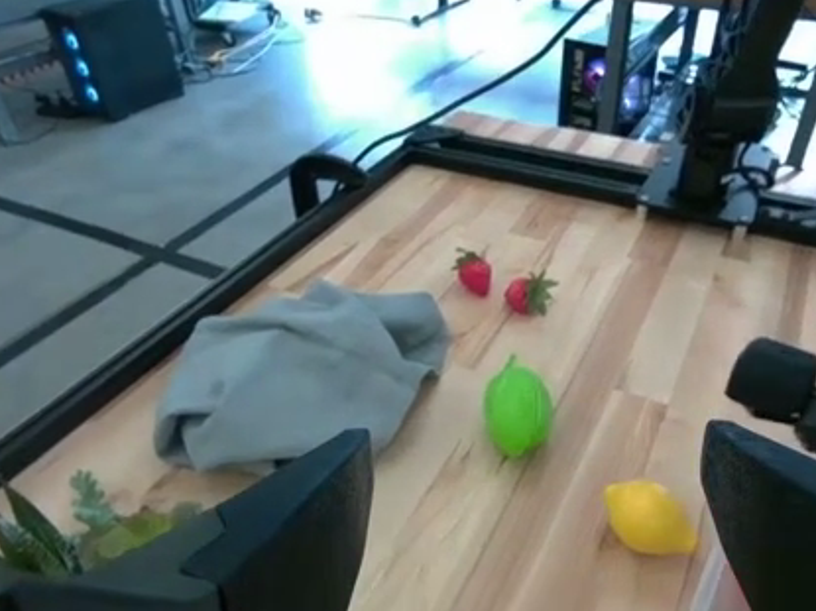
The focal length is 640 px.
Q1. Would the robot find the bright green toy veg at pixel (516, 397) too wide for its fingers, which open to 100 millimetres?
A1. no

Q2. To bring the grey cloth at pixel (301, 372) to the bright green toy veg, should the robot move it toward the left or the right side of the image?
A2. right

